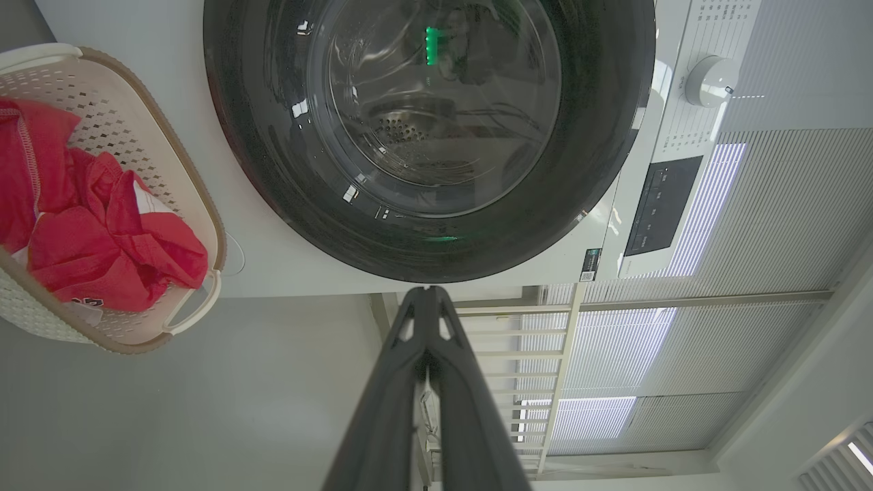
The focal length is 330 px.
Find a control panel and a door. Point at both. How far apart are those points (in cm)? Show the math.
Control panel: pixel (661, 204), depth: about 49.0 cm
Door: pixel (273, 171), depth: about 41.6 cm
Offset across the image: about 54.1 cm
Depth offset = 49.0 - 41.6 = 7.4 cm
Straight-line distance = sqrt(offset across the image^2 + depth offset^2) = sqrt(54.1^2 + 7.4^2) = 54.6 cm
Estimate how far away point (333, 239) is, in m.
0.468
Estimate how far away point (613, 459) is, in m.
2.917
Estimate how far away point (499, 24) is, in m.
0.372
